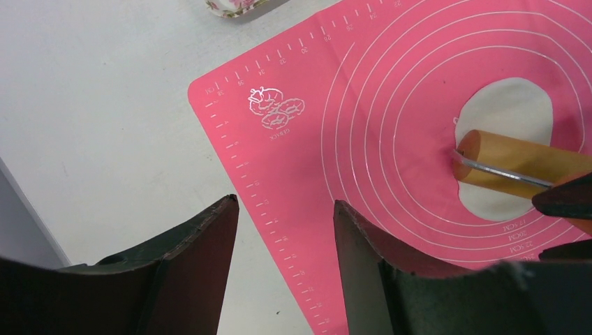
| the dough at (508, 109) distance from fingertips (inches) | 8 |
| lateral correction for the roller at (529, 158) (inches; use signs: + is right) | 6 |
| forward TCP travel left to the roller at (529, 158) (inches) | 2 |
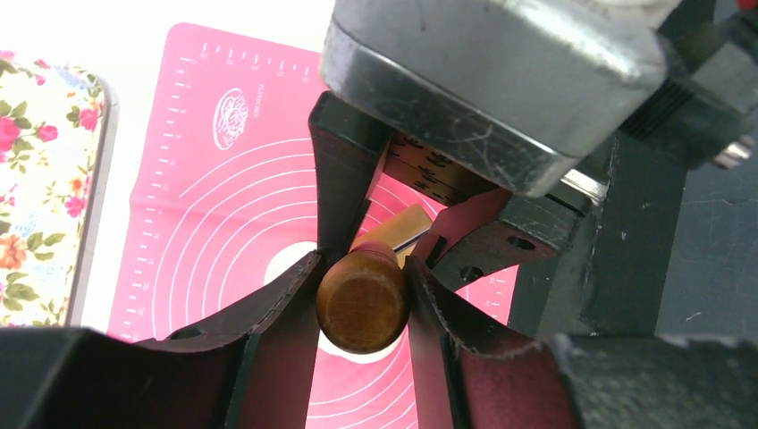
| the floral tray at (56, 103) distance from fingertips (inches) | 11 |
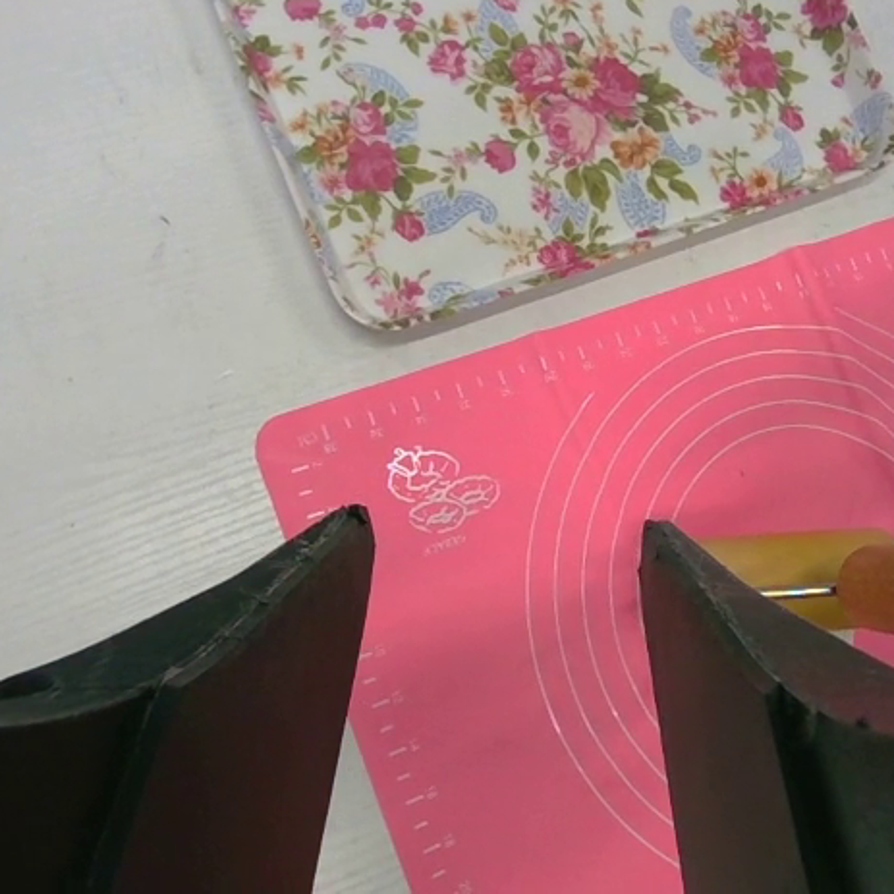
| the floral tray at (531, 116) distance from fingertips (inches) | 11 |
